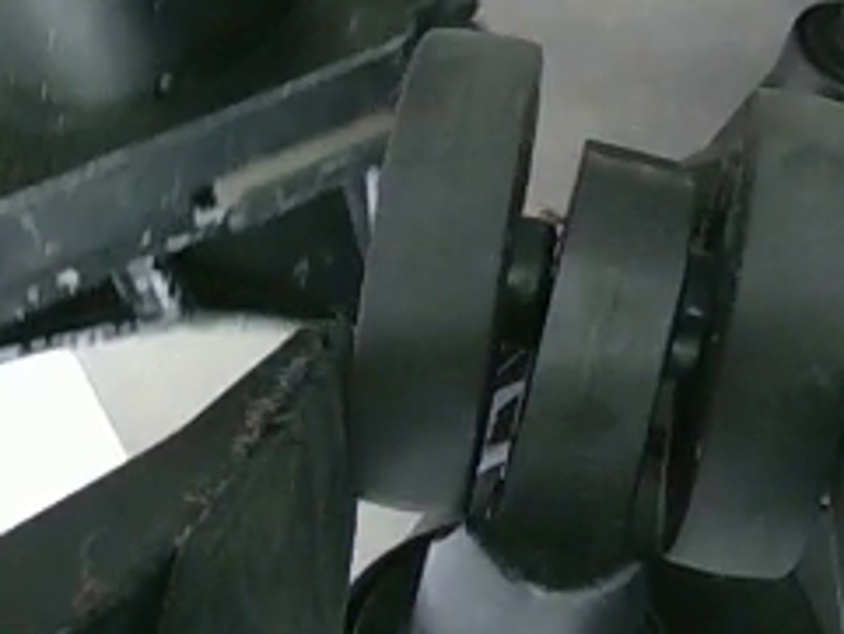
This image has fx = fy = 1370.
Tell me if the wheel is wider than 1.3 inches. Write 1 for yes and 0 for no. Answer: 0
